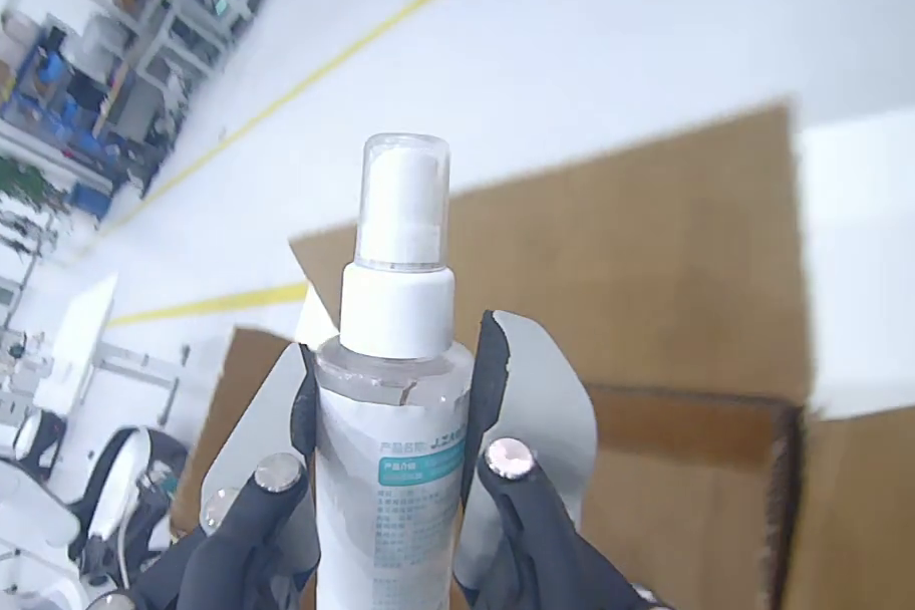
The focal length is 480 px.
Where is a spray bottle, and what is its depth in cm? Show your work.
Location: (392, 379)
Edge pixels: (318, 403), (466, 405)
Size in pixels = sqrt((466 - 318)^2 + (405 - 403)^2) = 148 px
True size: about 3.4 cm
Depth = focal length * true size / size in pixels = 480 * 3.4 / 148 = 11.0 cm
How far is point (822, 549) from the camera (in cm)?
15.7
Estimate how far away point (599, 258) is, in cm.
20.9
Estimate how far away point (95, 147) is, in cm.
489.1
